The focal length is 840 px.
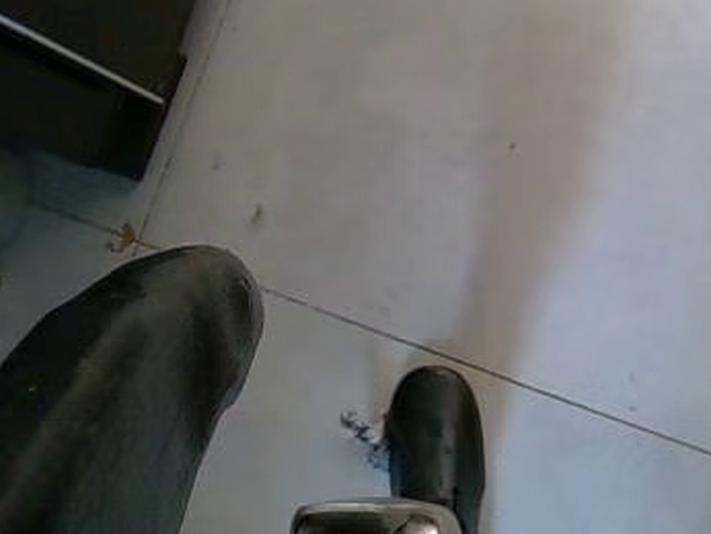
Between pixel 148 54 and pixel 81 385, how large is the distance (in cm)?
57.3

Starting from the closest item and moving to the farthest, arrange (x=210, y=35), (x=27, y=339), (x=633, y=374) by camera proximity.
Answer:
(x=27, y=339), (x=633, y=374), (x=210, y=35)

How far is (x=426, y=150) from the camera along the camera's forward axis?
0.642 meters

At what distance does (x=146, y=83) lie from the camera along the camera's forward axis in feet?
2.007

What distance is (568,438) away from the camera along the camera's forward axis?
2.031 feet

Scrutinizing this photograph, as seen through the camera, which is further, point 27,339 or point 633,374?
point 633,374

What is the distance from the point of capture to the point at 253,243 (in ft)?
2.214

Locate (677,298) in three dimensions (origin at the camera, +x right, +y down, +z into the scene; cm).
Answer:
(24.0, 2.4, 59.9)

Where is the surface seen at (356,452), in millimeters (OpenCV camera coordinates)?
(3, 142, 657)

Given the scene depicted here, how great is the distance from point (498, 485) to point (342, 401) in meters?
0.135

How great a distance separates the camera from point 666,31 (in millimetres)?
599

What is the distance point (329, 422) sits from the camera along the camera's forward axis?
66.2 centimetres

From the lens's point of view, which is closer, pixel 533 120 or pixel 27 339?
pixel 27 339

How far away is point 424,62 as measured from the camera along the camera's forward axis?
642 mm

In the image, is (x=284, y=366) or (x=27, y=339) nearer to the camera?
(x=27, y=339)

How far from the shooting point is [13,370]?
7.3 cm

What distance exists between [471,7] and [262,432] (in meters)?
0.374

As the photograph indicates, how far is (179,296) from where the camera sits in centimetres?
8.8

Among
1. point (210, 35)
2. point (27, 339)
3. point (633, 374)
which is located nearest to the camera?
point (27, 339)

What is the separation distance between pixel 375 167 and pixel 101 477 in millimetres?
591

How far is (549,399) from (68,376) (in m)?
0.585

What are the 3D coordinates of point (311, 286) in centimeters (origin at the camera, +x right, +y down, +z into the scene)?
(-3.3, 1.4, 66.4)

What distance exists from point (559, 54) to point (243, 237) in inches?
11.40
